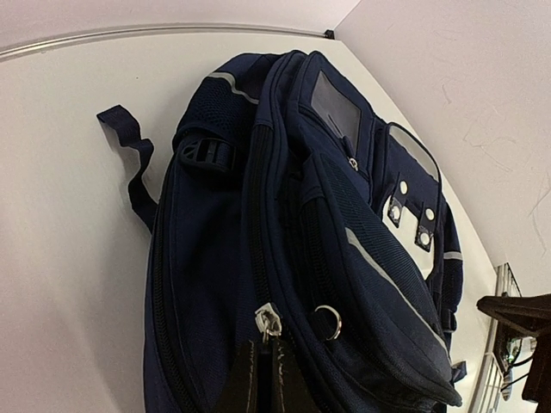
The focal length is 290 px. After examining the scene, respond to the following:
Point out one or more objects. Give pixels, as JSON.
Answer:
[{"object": "metal ring", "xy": [326, 322]}]

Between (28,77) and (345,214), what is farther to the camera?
(28,77)

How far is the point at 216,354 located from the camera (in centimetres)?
11.9

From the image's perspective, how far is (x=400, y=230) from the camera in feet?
0.947

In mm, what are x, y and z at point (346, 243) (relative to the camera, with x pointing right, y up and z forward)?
(33, -18, 119)

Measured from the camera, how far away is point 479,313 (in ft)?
1.431

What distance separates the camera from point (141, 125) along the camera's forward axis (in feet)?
0.808

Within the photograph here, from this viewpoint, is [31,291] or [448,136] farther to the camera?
[448,136]

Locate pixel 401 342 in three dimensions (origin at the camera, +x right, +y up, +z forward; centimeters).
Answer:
(6.3, -6.6, 11.7)

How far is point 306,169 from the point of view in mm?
151

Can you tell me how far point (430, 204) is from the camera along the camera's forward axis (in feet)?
1.115

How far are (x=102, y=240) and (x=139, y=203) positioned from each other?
0.133 ft

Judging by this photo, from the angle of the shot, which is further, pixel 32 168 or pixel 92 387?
pixel 32 168

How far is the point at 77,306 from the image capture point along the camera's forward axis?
0.517 feet

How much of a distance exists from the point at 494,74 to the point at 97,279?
73.9 centimetres

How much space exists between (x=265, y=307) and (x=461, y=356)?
17.93 inches

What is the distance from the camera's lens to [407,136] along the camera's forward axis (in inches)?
14.39

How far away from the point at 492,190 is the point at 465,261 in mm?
205
